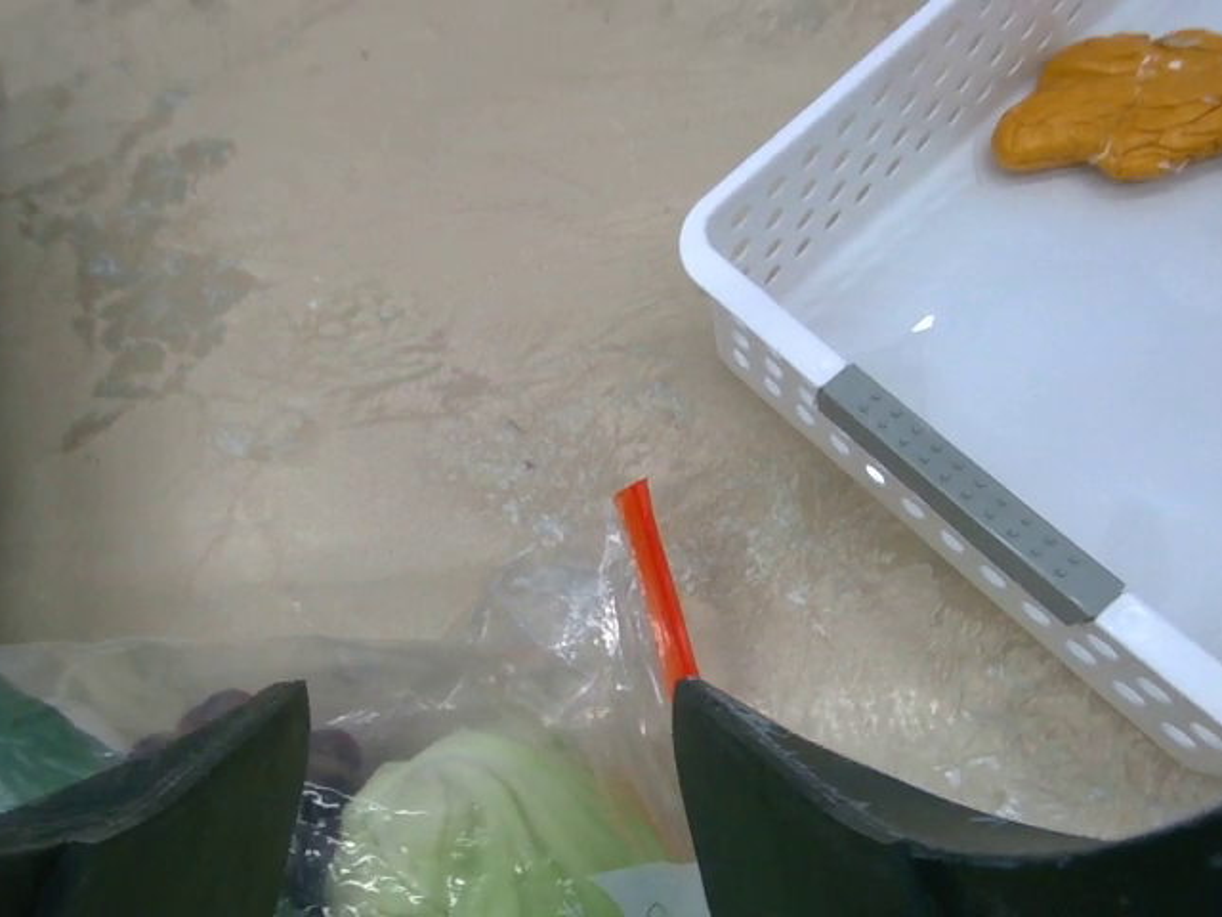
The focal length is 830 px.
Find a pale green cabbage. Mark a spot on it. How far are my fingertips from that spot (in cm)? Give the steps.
Where the fingertips would meet: at (488, 674), depth ≈ 14.6 cm
Pale green cabbage: at (484, 830), depth ≈ 19.3 cm
Ahead = object depth - fingertip depth = 19.3 - 14.6 = 4.7 cm
Right of the fingertips ≈ -0.2 cm
Down from the fingertips ≈ 4.8 cm
Straight-line distance = sqrt(ahead^2 + right^2 + down^2) = sqrt(4.7^2 + (-0.2)^2 + 4.8^2) = 6.7 cm
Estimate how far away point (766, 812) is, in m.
0.095
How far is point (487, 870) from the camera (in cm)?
18.9
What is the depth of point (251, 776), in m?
0.106
